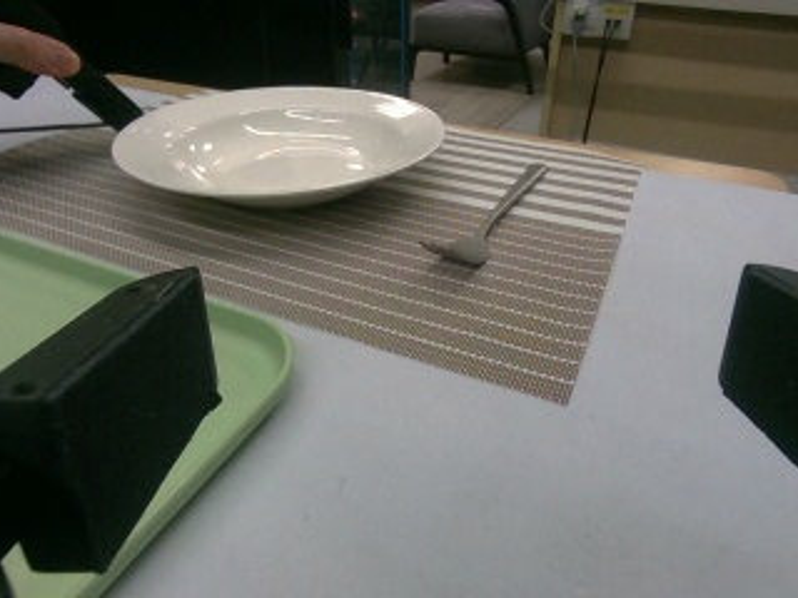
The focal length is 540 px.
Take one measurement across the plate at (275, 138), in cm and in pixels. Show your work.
True size ~ 20.1 cm
Opposite edges: (113, 147), (440, 147)
Apparent size = 440 - 113 = 327 px
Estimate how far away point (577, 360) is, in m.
0.233
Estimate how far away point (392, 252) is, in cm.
30.5
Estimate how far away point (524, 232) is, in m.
0.327
